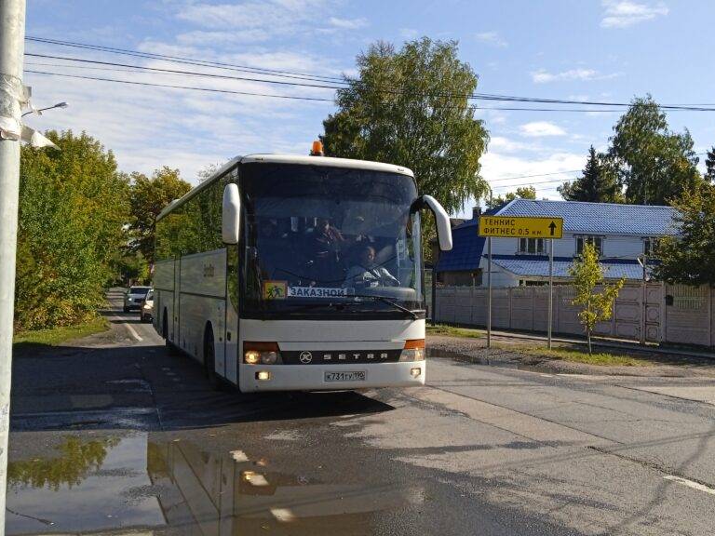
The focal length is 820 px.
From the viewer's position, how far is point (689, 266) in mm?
22644

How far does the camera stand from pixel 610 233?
172ft

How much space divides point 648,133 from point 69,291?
175 ft

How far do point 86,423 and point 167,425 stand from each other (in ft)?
3.22

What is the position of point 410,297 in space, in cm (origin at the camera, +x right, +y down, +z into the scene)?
(66, 36, 1016)

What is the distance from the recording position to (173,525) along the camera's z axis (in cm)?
575

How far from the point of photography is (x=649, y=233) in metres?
52.8

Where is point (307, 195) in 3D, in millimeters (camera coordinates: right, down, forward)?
(-607, -883, 10054)

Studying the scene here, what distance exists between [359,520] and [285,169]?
5.40 meters

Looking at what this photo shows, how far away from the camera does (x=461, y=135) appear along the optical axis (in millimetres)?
43013

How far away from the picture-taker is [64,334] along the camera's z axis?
80.6ft

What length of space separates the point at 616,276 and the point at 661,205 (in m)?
22.3

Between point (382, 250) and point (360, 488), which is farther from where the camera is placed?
point (382, 250)

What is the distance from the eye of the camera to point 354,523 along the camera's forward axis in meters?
5.69

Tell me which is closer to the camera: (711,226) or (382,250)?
(382,250)

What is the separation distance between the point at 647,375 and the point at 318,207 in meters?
9.29

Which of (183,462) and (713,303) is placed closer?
(183,462)

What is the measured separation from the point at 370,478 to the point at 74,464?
2814 millimetres

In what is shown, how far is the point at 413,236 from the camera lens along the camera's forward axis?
1035cm

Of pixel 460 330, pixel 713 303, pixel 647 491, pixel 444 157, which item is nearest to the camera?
pixel 647 491

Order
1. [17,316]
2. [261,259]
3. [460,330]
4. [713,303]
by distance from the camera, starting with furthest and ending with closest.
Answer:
1. [460,330]
2. [17,316]
3. [713,303]
4. [261,259]

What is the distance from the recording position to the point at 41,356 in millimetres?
18081

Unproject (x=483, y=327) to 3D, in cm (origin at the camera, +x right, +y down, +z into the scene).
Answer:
(574, 269, 3700)
